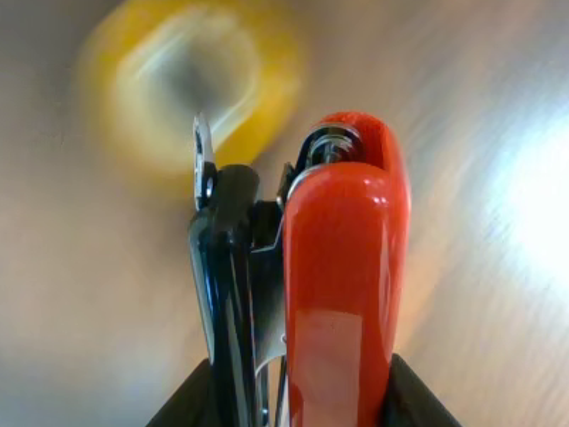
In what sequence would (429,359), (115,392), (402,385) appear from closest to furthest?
(402,385), (429,359), (115,392)

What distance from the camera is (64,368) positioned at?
231 millimetres

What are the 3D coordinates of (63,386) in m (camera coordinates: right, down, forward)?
(-0.114, 0.090, 0.237)

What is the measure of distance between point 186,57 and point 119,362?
0.148 metres

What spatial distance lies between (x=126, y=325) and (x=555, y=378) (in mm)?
176

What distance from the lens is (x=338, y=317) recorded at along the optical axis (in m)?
0.063

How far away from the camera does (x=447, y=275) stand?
0.518 ft

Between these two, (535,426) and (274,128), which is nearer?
(274,128)

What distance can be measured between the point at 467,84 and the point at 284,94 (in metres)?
0.054

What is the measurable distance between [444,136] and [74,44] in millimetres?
123

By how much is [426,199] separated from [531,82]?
44 mm

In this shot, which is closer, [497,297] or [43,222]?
[497,297]

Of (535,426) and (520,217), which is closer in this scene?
(520,217)

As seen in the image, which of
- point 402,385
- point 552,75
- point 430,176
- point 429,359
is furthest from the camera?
point 429,359

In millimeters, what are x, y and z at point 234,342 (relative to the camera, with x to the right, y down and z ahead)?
(-8, 20, 70)

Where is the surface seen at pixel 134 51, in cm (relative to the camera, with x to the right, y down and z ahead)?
(-4.8, -5.2, 15.0)

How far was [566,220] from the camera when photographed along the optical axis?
0.140 m

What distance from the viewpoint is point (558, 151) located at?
132 mm

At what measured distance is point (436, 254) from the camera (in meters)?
0.155

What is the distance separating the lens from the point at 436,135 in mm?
138

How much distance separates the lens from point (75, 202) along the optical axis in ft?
0.597

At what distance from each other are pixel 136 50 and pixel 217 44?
28 millimetres

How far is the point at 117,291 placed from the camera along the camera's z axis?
19.8 cm
